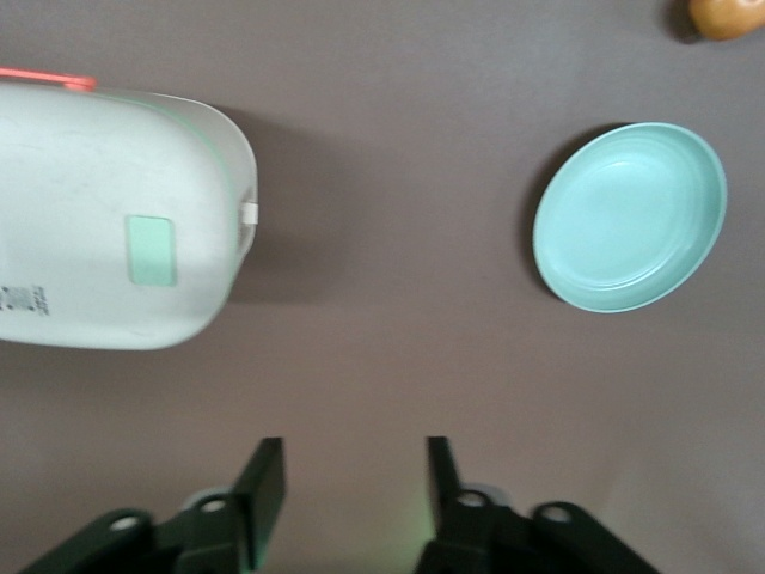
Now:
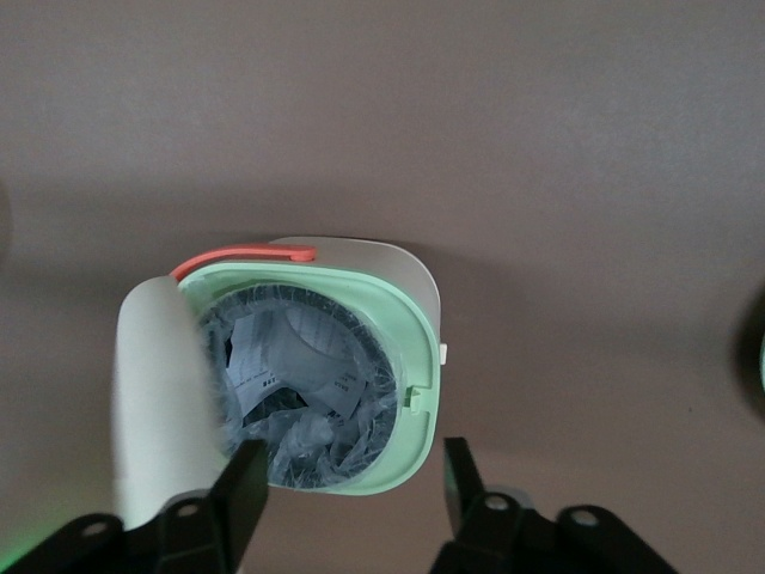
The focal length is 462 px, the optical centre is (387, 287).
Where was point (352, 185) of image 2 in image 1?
[158, 34]
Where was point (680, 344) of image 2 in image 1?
[476, 220]
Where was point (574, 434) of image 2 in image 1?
[387, 303]
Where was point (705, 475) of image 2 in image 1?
[492, 335]
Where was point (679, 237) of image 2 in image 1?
[478, 118]
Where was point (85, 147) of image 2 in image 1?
out of view
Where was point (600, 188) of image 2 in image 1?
[411, 63]
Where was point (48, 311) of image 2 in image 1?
out of view
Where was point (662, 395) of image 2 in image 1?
[461, 266]
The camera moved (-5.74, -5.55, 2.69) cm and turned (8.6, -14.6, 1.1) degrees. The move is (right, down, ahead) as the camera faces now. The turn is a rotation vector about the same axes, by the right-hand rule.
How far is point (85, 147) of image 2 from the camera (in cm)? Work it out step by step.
Match in image 1: out of view, so can't triangulate
Depth: about 45.6 cm
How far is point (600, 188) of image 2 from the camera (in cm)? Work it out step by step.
Match in image 1: (411, 63)
Lens distortion: small
Corrected for the turn = (411, 63) rotated by (-8.6, 14.6, -1.1) degrees = (525, 134)
Parallax in x = 525 - 600 = -75 px
Pixels from centre = 525 - 387 = 138 px
Depth = (focal length * move right - pixels from centre * move ahead) / parallax = (462 * (-5.74) - 138 * 2.69) / (-75) = (-2651.88 - 371.22) / (-75) = -3023.1 / (-75) = 40.3 cm
